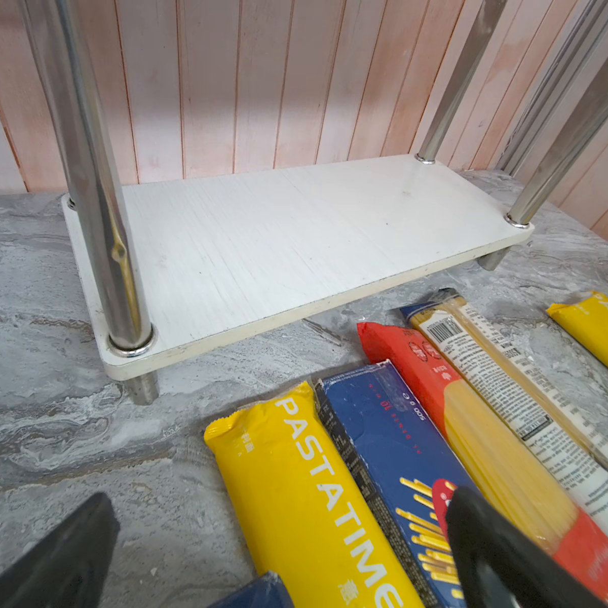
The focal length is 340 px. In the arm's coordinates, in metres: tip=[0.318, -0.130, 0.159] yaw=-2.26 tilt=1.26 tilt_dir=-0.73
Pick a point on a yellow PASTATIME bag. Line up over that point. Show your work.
Yellow PASTATIME bag: at (314, 537)
Spot straight below the gripper: (254, 570)
Gap right in the picture ≈ 0.037 m
Gap up in the picture ≈ 0.024 m
Picture right, in the arm's axes = (cos(yaw), sin(yaw)) = (cos(-2.26), sin(-2.26)) = (-0.636, -0.772)
Picture up, in the arm's axes = (-sin(yaw), cos(yaw)) = (0.772, -0.636)
Move = gap right · picture right + gap up · picture up = 0.037 · (-0.636, -0.772) + 0.024 · (0.772, -0.636) = (-0.005, -0.044) m
Target = tip + move = (0.318, -0.130) + (-0.005, -0.044) = (0.313, -0.174) m
Distance to move = √((-0.005)² + (-0.044)²) = 0.044 m
Lined up before the move (within 0.02 m)? 0.044 ≥ 0.02, so no
